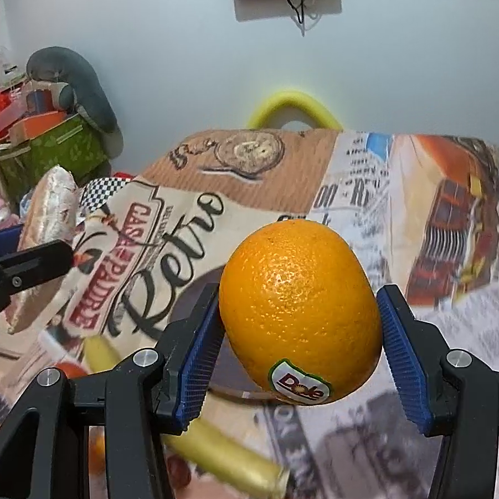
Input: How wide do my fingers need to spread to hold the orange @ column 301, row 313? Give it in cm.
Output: 5 cm
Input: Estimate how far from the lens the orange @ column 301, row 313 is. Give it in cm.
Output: 9 cm
